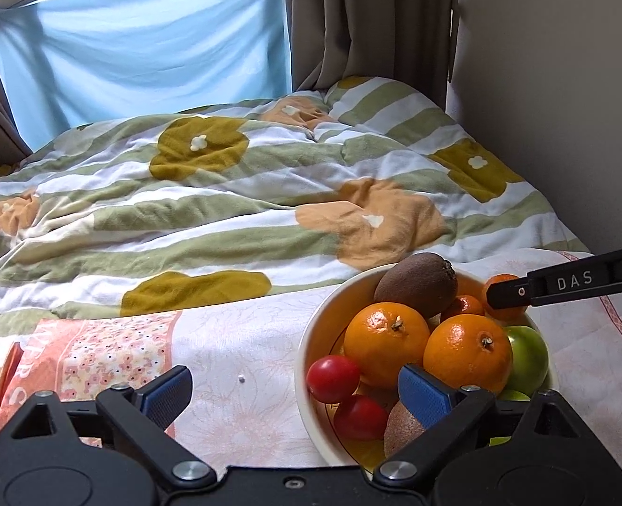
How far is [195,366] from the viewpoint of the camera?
259 millimetres

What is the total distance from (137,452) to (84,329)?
0.309 meters

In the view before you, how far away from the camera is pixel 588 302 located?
303 mm

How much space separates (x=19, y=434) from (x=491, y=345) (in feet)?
0.731

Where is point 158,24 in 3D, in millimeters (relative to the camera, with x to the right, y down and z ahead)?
(-555, -888, 1031)

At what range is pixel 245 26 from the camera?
1.143 m

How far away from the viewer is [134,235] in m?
0.656

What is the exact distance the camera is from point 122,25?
0.981 metres

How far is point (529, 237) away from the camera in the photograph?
595 millimetres

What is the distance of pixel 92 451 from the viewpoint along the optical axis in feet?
0.180

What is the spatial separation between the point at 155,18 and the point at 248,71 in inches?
17.56

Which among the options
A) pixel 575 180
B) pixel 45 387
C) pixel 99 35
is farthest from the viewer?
pixel 99 35

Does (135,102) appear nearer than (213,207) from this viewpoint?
No

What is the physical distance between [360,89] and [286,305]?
3.035 ft

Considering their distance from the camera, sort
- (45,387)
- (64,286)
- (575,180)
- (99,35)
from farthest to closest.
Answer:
(99,35)
(575,180)
(64,286)
(45,387)

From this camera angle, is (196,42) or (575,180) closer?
(575,180)

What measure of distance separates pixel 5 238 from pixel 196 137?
0.569 meters

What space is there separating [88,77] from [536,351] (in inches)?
60.90

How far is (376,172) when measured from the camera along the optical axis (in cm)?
76.8

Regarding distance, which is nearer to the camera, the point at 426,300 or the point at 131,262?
the point at 426,300

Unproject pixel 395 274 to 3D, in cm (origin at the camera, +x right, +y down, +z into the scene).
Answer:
(6.5, 1.6, 26.4)

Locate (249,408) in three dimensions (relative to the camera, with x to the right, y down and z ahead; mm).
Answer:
(-44, 113, 235)

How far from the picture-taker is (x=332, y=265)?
586 millimetres
